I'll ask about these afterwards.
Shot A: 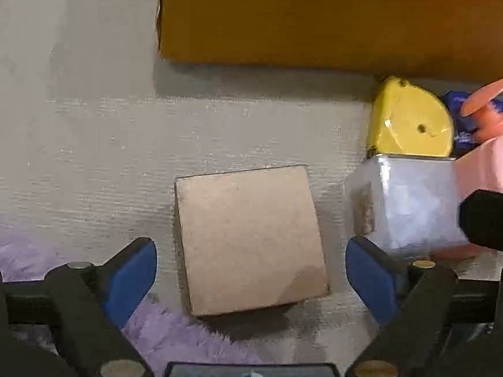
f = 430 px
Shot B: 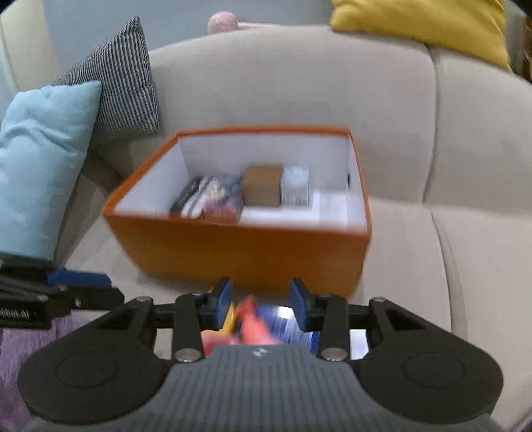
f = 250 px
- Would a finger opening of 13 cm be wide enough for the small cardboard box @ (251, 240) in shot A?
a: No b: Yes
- b
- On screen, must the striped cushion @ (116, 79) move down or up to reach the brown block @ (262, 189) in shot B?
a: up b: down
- b
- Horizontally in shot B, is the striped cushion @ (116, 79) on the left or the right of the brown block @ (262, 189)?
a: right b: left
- b
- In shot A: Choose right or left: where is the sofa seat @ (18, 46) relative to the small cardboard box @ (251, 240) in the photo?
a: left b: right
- a
